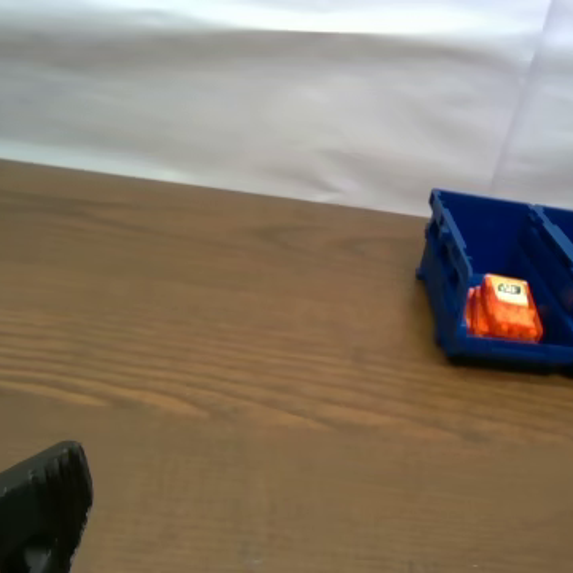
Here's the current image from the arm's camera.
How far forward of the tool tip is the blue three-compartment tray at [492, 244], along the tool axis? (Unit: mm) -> 402
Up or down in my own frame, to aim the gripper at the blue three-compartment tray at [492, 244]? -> down
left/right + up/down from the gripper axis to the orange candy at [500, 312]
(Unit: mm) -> 111 right, then 115 down
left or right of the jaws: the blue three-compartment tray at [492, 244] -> right
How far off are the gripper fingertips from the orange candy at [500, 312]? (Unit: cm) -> 31.7
